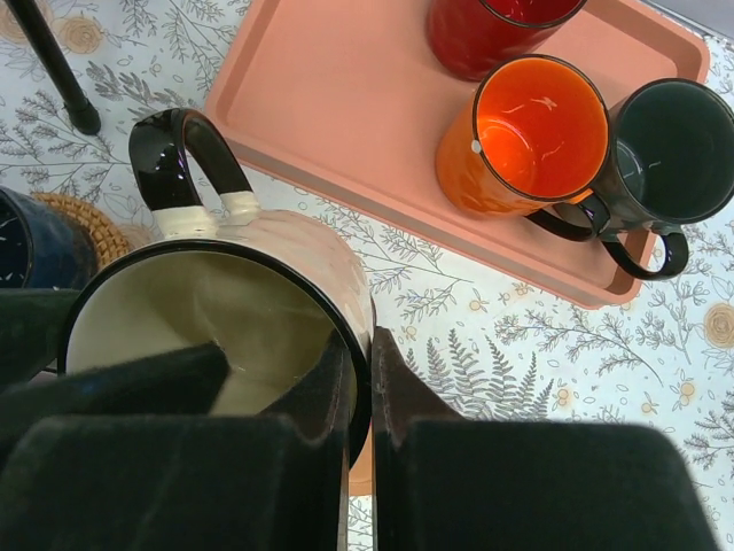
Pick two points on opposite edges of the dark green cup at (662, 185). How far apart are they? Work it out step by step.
Actual span ≈ 12.3 cm
Edge pixels: (662, 79), (662, 278)
Span in the image = 278 − 79 = 199 px
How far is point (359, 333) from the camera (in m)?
0.124
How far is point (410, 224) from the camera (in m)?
0.336
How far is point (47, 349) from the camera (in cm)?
13.3
